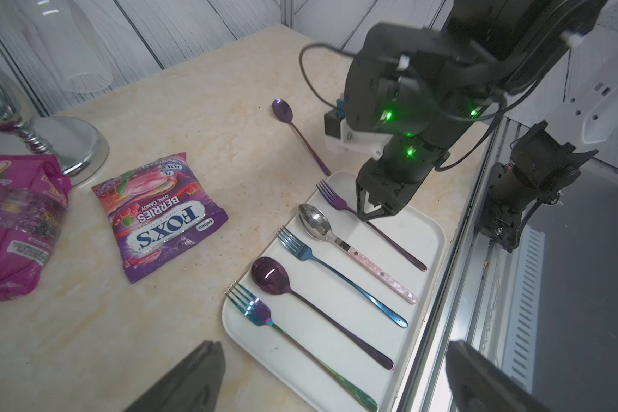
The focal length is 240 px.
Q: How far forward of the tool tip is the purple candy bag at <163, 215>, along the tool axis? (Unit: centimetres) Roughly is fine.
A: about 21 centimetres
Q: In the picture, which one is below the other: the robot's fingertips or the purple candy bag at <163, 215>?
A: the robot's fingertips
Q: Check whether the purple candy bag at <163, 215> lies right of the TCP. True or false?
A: false
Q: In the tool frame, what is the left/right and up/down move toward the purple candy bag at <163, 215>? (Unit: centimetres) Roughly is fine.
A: 21 centimetres left and 6 centimetres down
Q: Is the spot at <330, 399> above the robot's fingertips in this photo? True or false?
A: false
